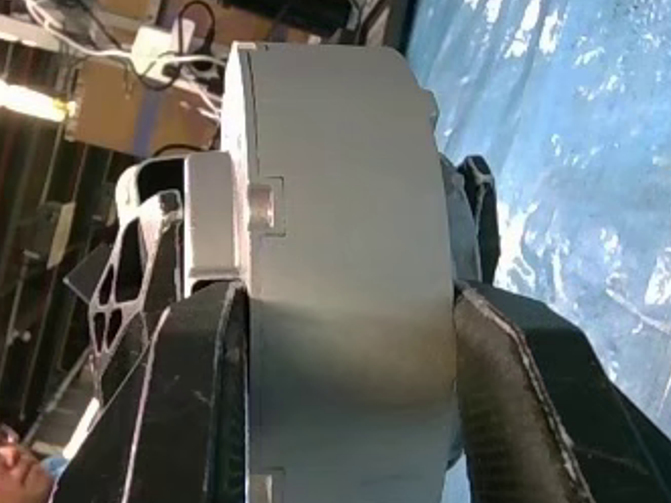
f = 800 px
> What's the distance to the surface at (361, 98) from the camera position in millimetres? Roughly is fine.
111 mm
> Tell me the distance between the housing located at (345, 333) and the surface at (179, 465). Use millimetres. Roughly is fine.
36 mm
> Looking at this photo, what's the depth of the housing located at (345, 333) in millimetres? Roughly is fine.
98 mm
